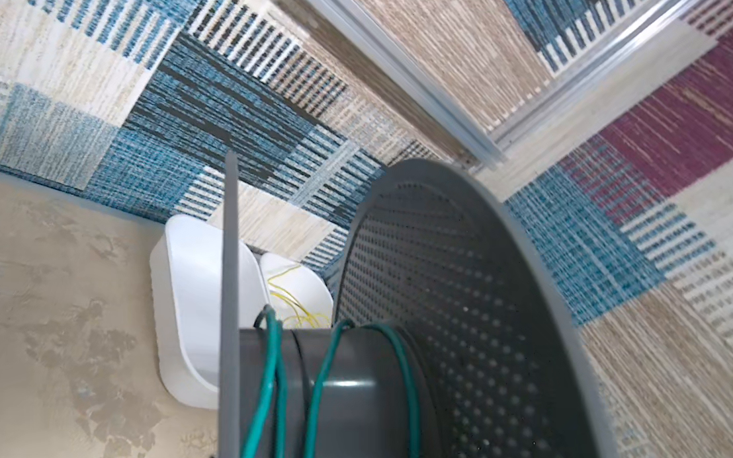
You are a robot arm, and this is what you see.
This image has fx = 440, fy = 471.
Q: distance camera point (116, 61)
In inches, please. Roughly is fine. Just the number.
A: 18
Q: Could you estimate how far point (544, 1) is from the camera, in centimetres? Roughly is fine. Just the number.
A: 69
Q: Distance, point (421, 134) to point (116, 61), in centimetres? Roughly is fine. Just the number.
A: 50
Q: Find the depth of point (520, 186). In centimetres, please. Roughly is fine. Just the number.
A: 85
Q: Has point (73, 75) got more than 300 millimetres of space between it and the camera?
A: yes
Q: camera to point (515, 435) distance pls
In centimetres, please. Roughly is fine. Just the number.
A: 11
